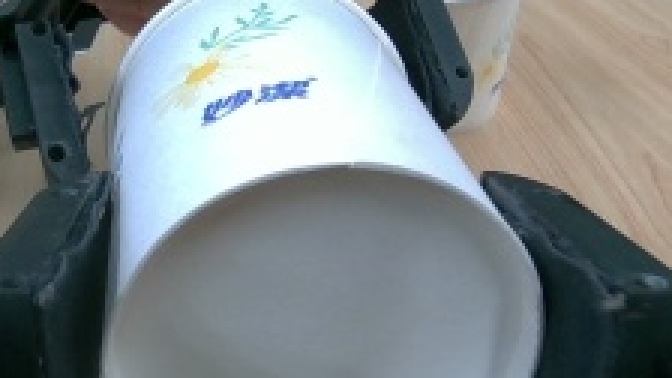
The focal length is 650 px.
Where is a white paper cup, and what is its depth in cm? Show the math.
Pixel: (319, 352)
Edge pixels: (115, 243), (526, 253)
Size in pixels = √((526 - 115)² + (253 - 243)²) = 411 px
True size ≈ 4.9 cm
Depth = focal length · true size / size in pixels = 650 · 4.9 / 411 = 7.7 cm
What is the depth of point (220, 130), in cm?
8.1
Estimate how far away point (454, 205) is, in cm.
7.4
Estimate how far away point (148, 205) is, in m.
0.080
